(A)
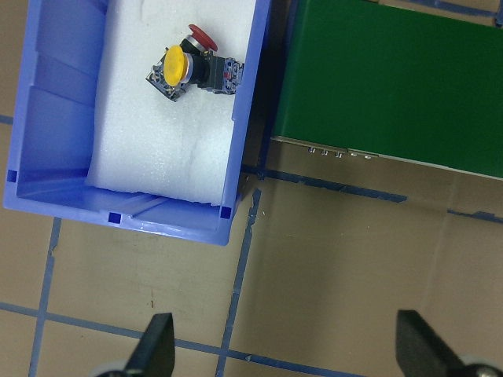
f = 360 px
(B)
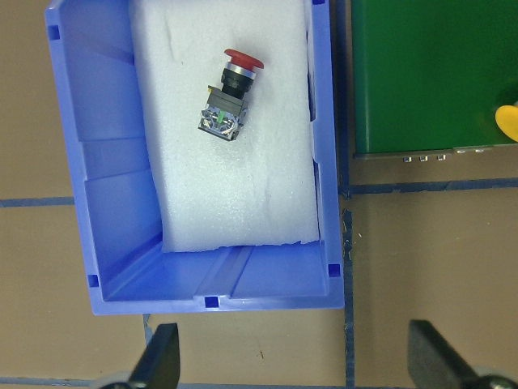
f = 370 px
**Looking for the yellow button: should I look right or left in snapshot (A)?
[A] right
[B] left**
[B] left

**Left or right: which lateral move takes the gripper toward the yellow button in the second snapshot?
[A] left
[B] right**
[B] right

